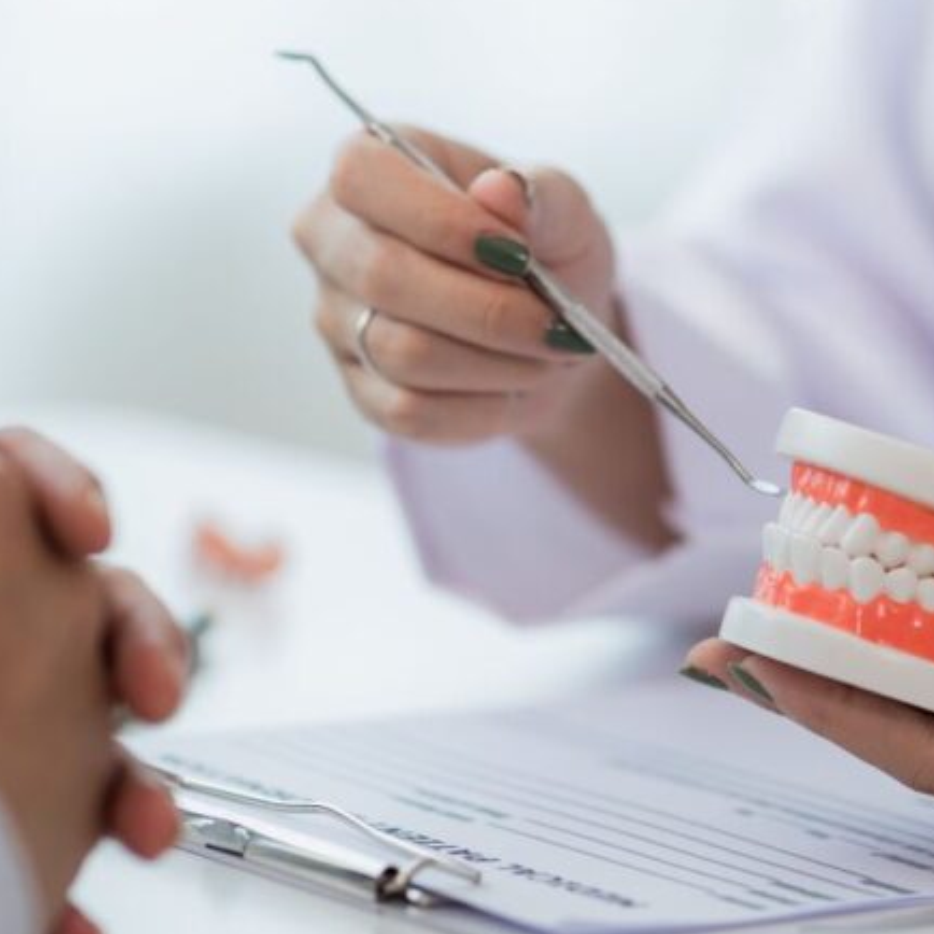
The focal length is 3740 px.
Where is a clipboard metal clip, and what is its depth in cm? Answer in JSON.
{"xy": [313, 853], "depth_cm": 78.5}
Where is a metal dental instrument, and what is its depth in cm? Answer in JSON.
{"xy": [558, 295], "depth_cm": 93.7}
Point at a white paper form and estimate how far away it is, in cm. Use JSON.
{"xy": [629, 814], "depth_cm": 84.9}
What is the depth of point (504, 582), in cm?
114.2
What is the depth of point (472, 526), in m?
1.154
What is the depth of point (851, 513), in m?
0.768
